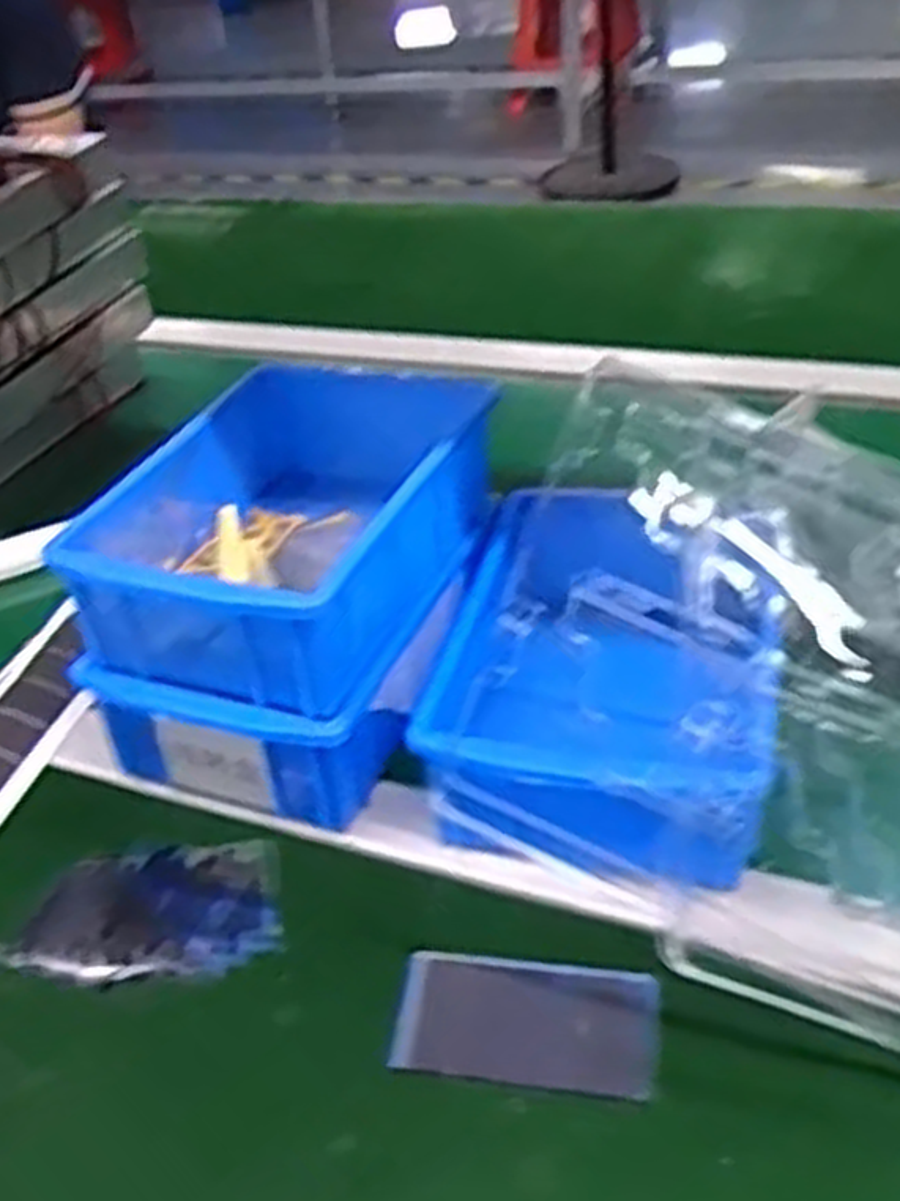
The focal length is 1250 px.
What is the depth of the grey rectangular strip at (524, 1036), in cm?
45.4
